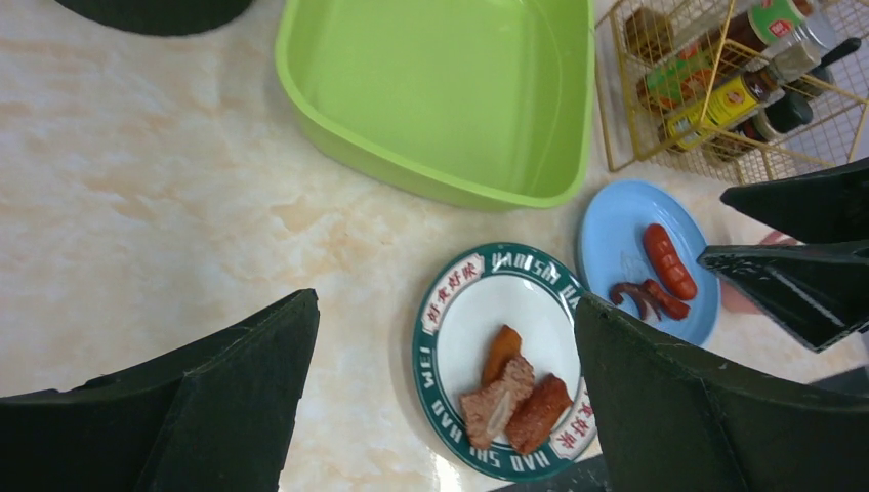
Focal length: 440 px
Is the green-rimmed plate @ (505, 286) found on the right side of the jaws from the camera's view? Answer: yep
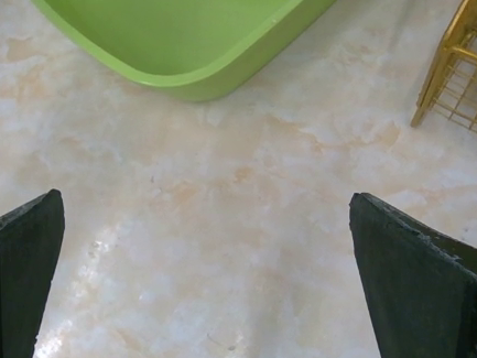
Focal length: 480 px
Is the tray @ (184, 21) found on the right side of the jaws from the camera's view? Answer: nope
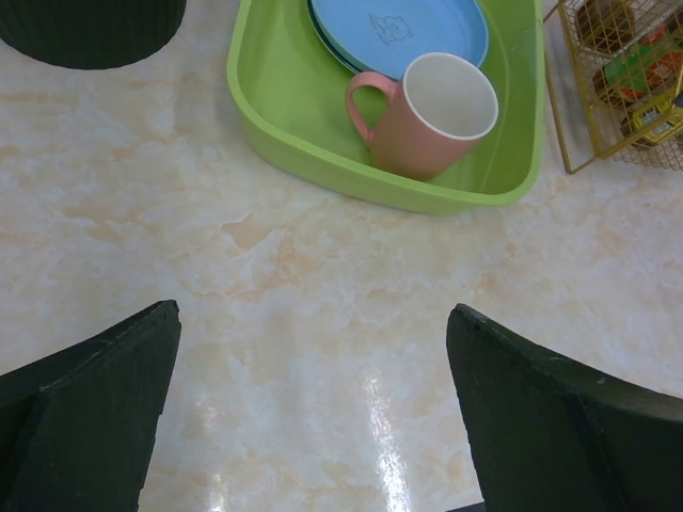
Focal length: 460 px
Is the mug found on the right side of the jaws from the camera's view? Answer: yep
